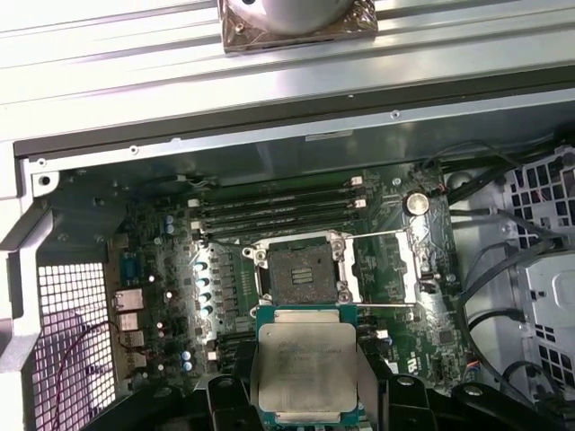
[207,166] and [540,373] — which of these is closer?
[207,166]

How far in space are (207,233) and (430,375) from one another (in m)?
0.238

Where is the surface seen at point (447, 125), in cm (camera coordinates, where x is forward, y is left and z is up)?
(22.3, -10.2, 5.9)

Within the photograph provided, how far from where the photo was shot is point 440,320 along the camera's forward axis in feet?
1.053

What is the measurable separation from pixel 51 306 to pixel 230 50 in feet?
0.930

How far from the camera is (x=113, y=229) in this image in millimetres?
281

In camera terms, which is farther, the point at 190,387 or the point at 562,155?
the point at 190,387

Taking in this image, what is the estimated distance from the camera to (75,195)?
22.4 cm

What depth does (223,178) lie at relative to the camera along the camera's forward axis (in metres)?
0.324

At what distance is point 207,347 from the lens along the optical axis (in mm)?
306

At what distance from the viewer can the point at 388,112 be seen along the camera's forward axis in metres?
0.185

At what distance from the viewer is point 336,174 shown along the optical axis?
329 mm

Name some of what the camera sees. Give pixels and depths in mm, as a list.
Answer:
- motherboard (171, 297): 325 mm
- cpu (305, 368): 156 mm

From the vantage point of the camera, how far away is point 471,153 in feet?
1.078

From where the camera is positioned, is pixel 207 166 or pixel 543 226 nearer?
pixel 207 166

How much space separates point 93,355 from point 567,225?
372 millimetres

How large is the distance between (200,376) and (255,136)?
23.6cm

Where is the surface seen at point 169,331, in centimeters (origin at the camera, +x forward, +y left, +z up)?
(32.2, 10.5, -10.2)
